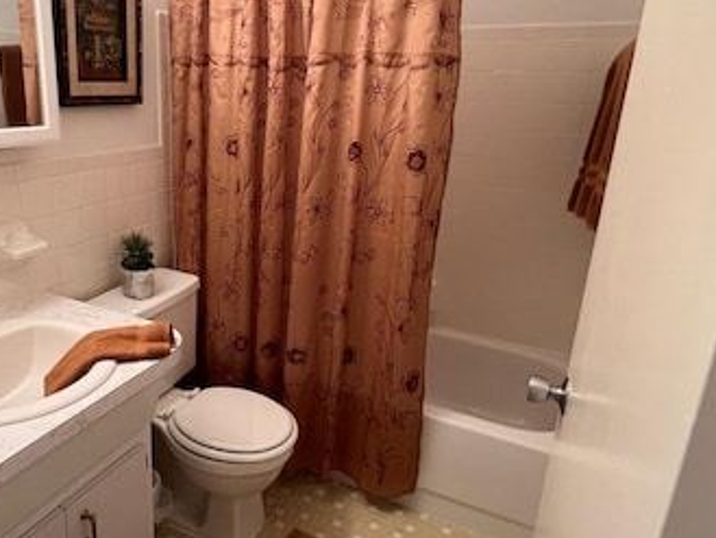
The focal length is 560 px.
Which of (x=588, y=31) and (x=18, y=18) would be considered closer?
(x=18, y=18)

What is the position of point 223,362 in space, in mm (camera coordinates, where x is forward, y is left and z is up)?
(1965, 501, -338)

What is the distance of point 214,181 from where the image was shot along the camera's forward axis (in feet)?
5.96

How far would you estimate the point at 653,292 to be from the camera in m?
0.59

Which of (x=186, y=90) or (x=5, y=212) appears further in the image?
(x=186, y=90)

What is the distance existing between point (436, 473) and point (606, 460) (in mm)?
1386

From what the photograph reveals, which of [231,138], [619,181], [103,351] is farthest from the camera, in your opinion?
[231,138]

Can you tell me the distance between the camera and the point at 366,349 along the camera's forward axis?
1882mm

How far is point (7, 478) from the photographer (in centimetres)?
83

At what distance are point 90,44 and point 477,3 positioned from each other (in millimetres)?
1485

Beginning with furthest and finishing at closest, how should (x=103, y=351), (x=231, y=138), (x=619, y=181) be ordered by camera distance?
(x=231, y=138)
(x=103, y=351)
(x=619, y=181)

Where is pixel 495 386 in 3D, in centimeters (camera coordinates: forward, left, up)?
(255, -54, -50)

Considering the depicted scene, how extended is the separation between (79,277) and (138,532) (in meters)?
0.73

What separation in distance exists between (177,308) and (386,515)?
101 cm

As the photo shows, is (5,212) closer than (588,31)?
Yes

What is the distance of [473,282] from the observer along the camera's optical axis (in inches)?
100

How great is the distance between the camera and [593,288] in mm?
988

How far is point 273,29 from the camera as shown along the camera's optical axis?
1.67 meters

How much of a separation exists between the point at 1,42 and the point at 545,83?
73.6 inches

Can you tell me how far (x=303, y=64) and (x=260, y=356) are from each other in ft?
3.23

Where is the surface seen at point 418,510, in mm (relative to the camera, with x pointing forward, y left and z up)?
(2023, -183, -833)

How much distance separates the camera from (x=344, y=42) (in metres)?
1.67

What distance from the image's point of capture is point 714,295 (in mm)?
419
